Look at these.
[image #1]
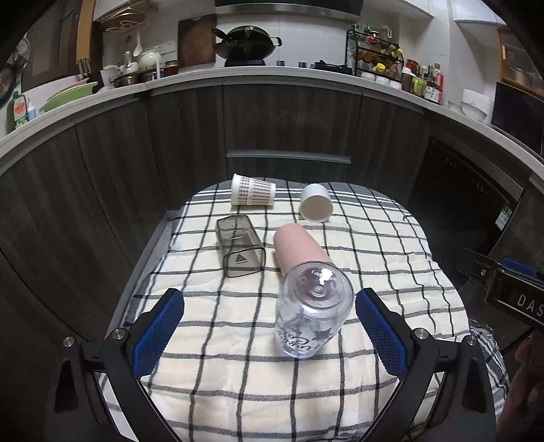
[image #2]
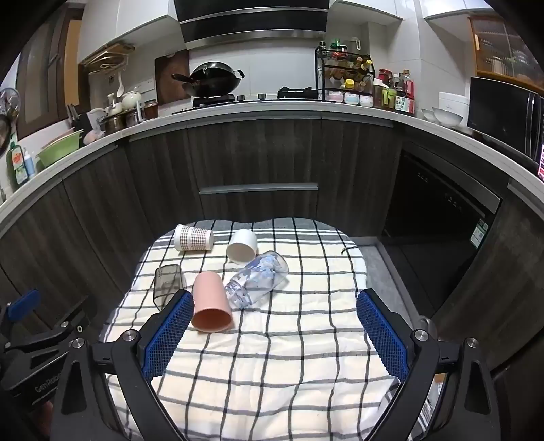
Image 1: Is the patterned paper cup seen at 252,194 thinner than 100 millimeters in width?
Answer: Yes.
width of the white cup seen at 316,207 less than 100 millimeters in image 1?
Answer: Yes.
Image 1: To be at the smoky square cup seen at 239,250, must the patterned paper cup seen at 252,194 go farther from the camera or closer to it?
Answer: Closer.
